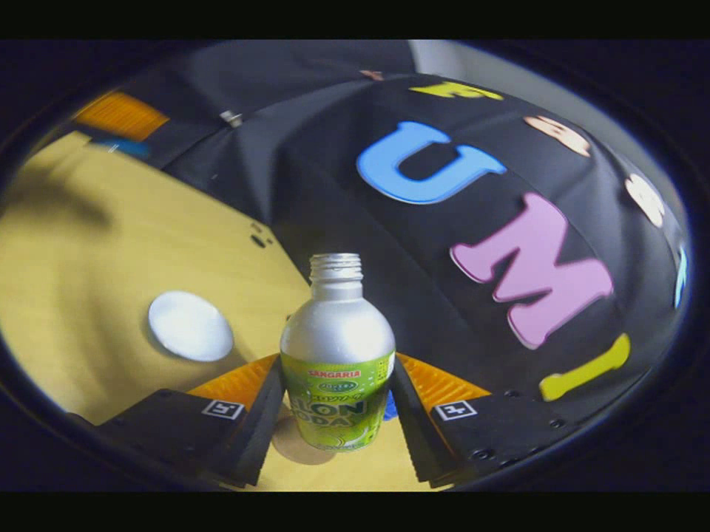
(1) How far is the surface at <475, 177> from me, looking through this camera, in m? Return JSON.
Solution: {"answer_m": 0.531}
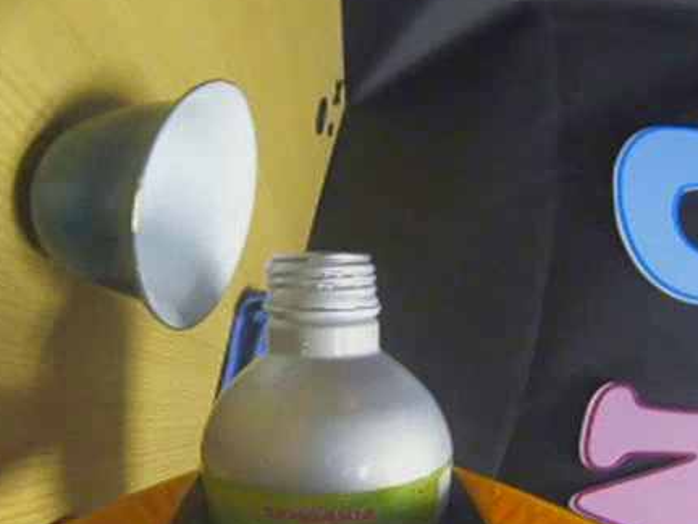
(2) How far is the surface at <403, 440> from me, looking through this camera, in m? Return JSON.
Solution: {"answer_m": 0.105}
